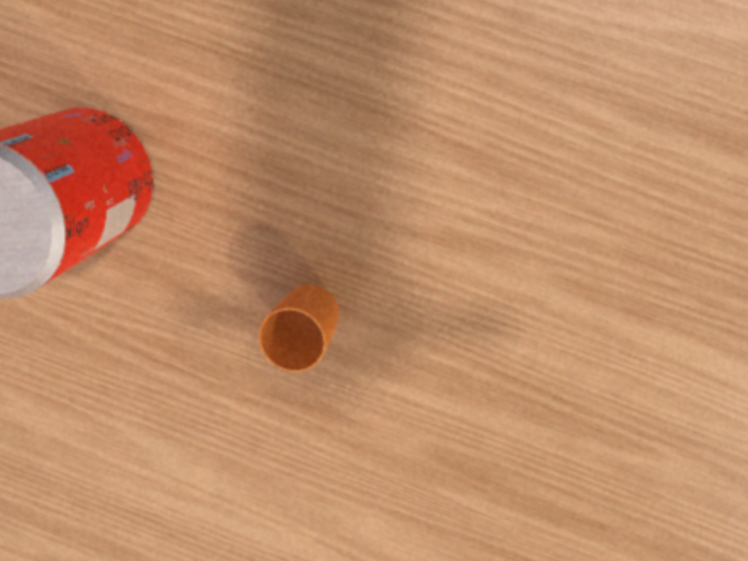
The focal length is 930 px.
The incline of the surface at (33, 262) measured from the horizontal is 0 degrees.
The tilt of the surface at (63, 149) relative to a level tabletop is 90 degrees.
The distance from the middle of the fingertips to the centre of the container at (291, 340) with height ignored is 13.6 cm.
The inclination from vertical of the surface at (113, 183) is 0 degrees.
